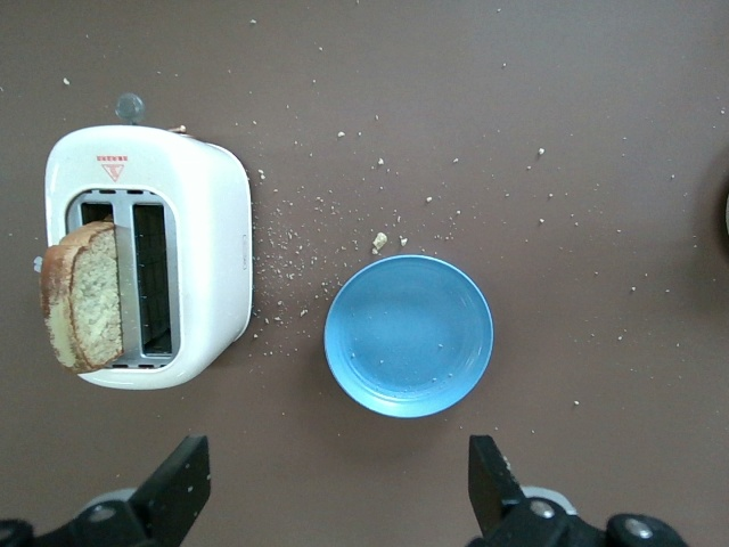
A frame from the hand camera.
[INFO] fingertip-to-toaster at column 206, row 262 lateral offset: Left: 0.127 m.
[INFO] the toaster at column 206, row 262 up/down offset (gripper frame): Up: 0.057 m.
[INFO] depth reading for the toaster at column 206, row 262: 0.373 m.
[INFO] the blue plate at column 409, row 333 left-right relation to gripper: Right.
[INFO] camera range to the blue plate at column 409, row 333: 0.537 m.
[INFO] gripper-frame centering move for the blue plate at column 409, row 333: Right: 0.060 m, down: 0.037 m.
